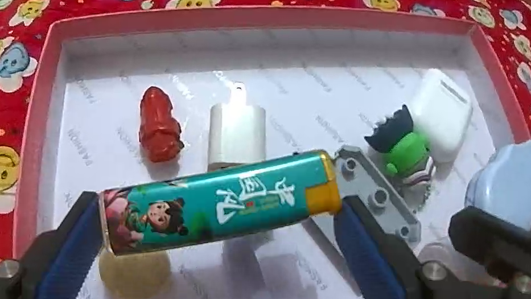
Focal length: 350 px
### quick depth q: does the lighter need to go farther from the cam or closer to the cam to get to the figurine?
farther

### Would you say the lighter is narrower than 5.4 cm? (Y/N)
Y

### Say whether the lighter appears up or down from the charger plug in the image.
down

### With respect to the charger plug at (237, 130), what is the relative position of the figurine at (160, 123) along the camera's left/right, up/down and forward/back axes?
4 cm to the left; 0 cm up; 1 cm forward

